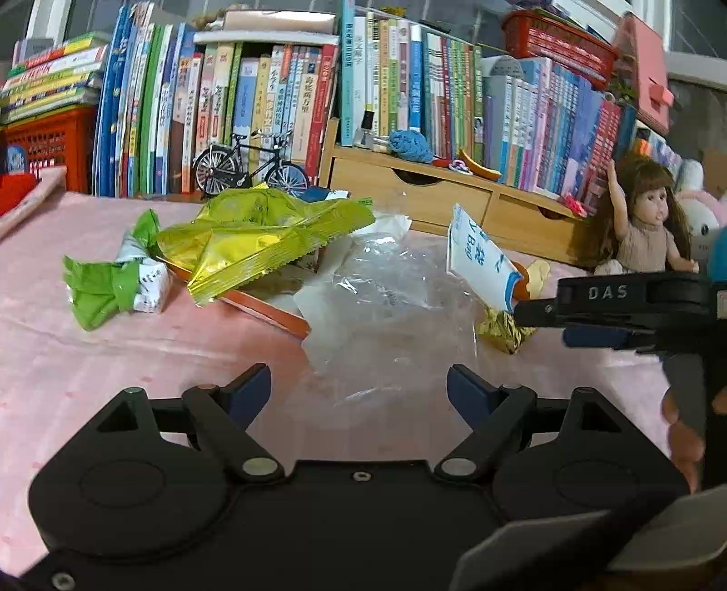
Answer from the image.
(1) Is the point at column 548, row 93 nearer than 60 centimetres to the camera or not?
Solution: Yes.
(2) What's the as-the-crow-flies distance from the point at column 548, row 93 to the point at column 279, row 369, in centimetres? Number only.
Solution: 53.9
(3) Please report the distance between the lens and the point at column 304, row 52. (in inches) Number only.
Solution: 15.0
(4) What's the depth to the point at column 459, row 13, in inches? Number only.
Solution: 21.6
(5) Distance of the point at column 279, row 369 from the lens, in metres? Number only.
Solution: 0.195
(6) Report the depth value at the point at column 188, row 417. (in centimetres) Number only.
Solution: 8.1
